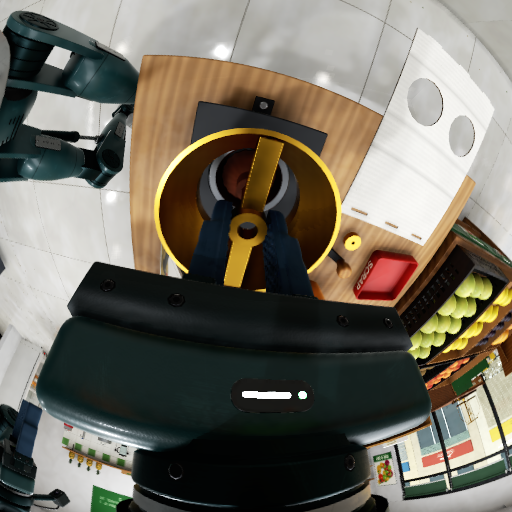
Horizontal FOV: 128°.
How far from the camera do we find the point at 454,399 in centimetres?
121.4

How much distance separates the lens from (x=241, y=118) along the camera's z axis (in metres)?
0.19

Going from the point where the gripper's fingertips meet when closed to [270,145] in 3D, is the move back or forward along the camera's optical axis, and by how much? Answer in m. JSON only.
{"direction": "back", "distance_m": 0.039}

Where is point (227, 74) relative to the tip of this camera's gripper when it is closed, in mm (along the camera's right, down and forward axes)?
(-29, -194, 65)

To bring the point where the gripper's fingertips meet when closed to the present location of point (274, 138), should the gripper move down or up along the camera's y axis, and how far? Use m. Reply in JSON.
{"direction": "up", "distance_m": 0.037}

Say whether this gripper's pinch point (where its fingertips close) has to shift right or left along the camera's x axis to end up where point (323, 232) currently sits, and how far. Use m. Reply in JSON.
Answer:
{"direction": "right", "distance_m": 0.053}

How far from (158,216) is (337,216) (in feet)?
0.37

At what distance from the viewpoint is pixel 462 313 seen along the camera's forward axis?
416mm

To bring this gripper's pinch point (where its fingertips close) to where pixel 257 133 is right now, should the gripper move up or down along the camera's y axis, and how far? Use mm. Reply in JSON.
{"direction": "up", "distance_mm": 38}

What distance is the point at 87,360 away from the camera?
3.7 cm

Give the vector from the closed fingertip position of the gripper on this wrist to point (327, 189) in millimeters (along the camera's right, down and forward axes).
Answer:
(50, -16, -18)

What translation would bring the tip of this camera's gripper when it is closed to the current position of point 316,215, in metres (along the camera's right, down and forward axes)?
(0.049, -0.004, 0.009)

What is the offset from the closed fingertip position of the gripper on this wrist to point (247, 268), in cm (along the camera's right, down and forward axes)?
(-0.1, 3.5, 3.6)

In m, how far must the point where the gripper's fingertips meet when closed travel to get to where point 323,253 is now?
0.06

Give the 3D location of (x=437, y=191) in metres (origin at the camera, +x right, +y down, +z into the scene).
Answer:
(0.319, -0.113, 0.305)

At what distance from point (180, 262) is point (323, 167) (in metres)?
0.11

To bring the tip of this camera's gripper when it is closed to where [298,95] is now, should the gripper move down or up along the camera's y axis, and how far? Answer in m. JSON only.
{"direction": "up", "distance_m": 0.174}

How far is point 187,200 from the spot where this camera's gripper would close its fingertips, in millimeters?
49

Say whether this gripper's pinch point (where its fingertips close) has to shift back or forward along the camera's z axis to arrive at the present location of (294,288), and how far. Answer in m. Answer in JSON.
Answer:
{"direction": "back", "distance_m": 0.058}

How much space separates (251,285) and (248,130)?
0.11m
